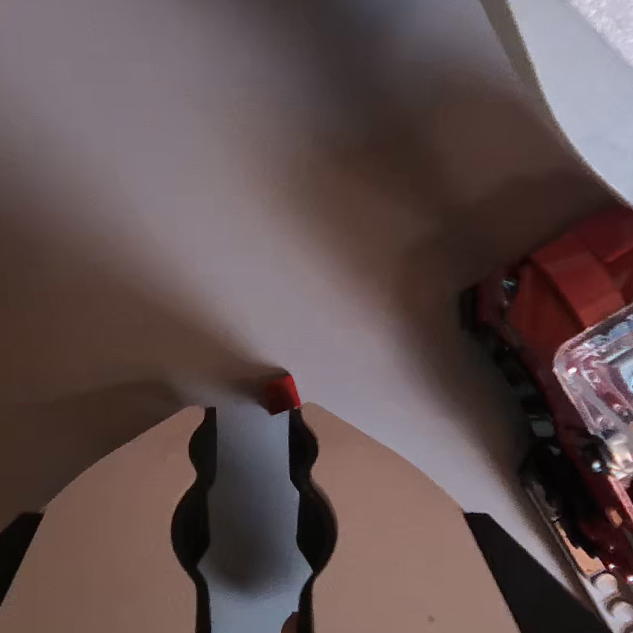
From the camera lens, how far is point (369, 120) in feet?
0.507

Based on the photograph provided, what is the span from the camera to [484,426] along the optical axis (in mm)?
149

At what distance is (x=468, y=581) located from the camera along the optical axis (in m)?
0.079

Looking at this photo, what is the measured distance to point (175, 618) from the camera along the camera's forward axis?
0.068 m

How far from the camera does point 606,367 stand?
111 millimetres

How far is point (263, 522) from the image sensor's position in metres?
0.146

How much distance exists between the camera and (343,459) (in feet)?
0.345

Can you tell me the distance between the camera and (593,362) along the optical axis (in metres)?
0.112

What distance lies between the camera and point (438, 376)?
5.91 inches
